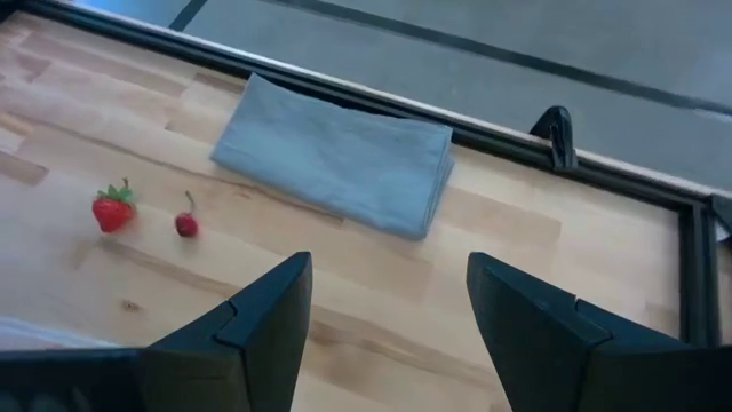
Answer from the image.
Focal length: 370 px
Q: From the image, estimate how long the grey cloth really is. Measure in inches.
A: 9.6
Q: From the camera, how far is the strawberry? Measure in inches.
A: 13.8
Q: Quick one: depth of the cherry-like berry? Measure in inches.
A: 14.1
